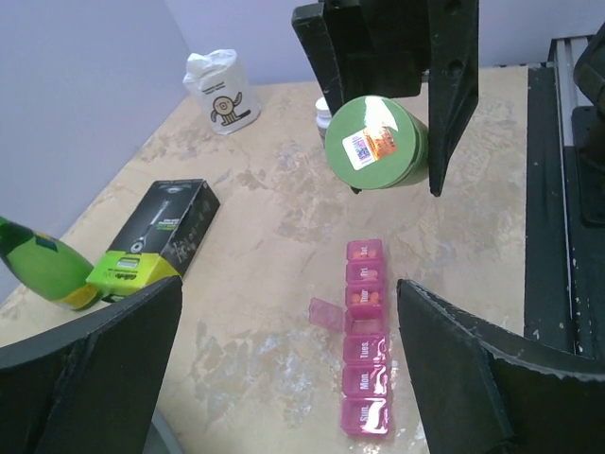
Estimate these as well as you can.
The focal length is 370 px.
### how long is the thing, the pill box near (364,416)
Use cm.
3.9 centimetres.

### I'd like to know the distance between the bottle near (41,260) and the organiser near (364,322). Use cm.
38.9 centimetres.

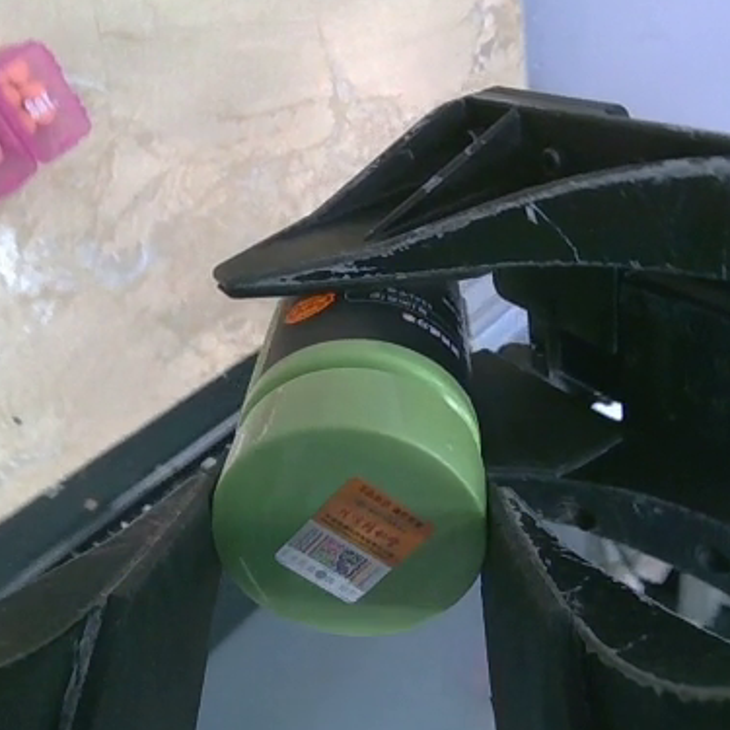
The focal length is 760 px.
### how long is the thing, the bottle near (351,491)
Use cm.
6.9 centimetres.

